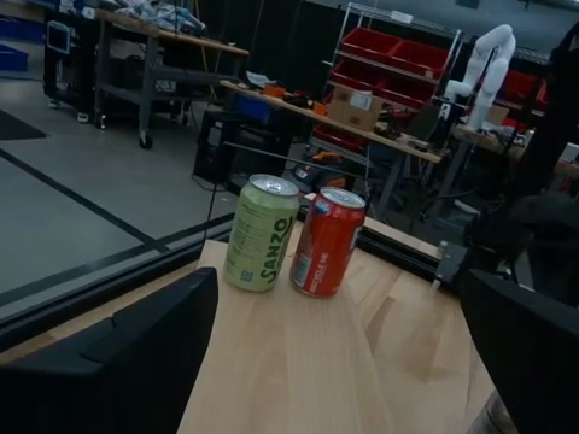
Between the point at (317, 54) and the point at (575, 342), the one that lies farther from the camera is the point at (317, 54).
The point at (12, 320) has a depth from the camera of 37 cm.
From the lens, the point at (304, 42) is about 461 cm away.
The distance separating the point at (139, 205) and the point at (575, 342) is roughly 273 cm.
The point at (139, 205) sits 260 cm from the camera.
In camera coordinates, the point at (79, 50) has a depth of 371 cm.
